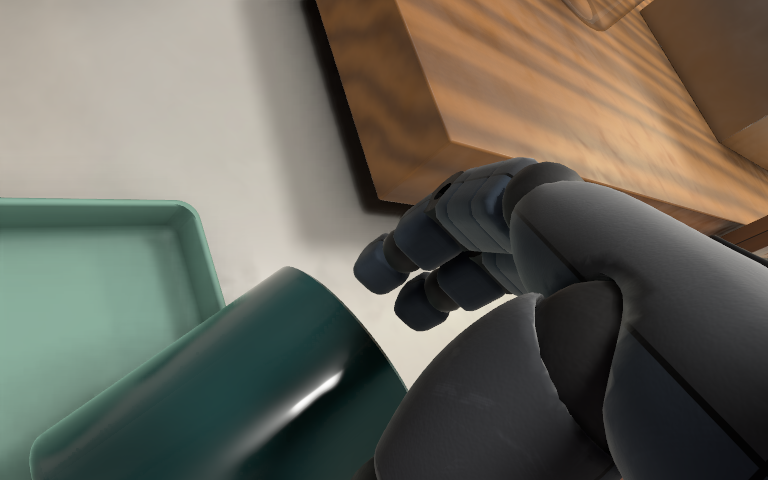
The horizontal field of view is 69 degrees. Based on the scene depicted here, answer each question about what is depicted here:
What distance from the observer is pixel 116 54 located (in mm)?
326

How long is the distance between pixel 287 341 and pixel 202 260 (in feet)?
0.369

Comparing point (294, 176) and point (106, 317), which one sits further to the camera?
point (294, 176)

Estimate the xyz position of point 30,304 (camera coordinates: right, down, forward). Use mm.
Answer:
(-147, 27, 230)

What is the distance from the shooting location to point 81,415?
170 mm

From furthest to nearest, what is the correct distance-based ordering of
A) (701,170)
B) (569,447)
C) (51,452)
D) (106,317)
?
(701,170), (106,317), (51,452), (569,447)

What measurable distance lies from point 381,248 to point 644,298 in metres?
0.114

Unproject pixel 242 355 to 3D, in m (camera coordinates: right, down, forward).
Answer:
(-0.044, 0.036, 0.172)

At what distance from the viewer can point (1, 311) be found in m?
0.222

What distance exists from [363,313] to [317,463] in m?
0.192

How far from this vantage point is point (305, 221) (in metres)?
0.361

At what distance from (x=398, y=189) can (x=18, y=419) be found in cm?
23.7

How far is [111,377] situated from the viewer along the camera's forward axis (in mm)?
237

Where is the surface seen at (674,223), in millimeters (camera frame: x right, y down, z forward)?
(42, -2, 81)

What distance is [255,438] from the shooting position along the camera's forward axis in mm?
160

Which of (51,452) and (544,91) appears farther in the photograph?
(544,91)

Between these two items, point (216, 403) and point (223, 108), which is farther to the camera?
point (223, 108)

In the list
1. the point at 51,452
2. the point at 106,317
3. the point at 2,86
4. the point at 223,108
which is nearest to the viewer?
the point at 51,452

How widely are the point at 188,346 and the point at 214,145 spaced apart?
190 mm

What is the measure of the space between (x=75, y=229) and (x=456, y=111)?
0.224m

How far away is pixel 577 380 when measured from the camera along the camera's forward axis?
0.067m

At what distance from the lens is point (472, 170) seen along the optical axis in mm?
147

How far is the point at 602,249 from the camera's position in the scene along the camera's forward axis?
78 mm
